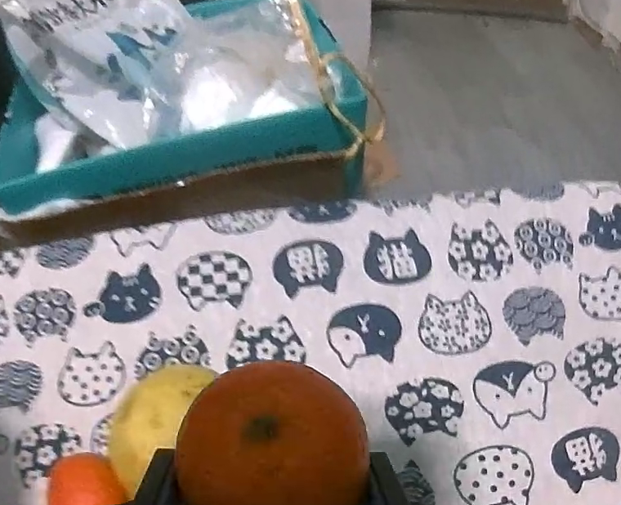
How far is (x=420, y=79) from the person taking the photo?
45.26 inches

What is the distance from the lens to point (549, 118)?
1.060 m

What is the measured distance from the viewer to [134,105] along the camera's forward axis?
1.508ft

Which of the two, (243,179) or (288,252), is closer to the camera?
(288,252)

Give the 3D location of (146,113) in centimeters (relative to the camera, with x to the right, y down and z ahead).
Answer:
(-15.4, -13.8, 45.9)

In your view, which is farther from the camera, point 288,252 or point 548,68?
point 548,68

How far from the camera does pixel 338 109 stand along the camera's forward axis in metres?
0.426

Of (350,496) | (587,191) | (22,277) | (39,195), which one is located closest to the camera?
(350,496)

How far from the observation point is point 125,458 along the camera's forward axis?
0.177m

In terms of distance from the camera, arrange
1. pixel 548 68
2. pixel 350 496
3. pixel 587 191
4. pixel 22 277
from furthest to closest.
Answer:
pixel 548 68 → pixel 587 191 → pixel 22 277 → pixel 350 496

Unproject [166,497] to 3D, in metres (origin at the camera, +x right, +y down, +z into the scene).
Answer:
(-0.028, 0.047, 0.088)

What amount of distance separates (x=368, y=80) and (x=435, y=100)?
0.535 feet

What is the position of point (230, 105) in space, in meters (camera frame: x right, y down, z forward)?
(-0.070, -0.135, 0.443)

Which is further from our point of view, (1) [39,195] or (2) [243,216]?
(1) [39,195]

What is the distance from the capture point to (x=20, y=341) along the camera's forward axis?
0.261 metres

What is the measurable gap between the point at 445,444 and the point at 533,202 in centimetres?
16.5

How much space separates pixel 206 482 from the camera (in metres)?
0.089

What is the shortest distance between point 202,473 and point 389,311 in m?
0.193

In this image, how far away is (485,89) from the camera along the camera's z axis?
1.126 meters

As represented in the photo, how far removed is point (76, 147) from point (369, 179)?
309 millimetres

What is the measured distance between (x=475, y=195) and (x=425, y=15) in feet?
4.423

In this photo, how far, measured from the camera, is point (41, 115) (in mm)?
518

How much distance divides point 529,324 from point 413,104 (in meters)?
0.898
